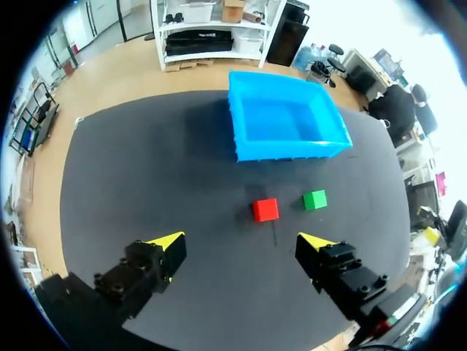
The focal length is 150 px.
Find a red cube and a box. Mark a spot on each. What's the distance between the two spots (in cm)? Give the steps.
Red cube: pixel (264, 209), depth ≈ 21.9 cm
Box: pixel (284, 124), depth ≈ 30.0 cm
Gap in the image plane ≈ 16.9 cm
Depth gap = 30.0 − 21.9 = 8.1 cm
Straight-line distance = √(gap in the image plane² + depth gap²) = √(16.9² + 8.1²) = 18.7 cm
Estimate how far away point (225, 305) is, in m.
0.189
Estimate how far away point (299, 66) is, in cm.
151.6
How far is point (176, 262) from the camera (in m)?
0.084
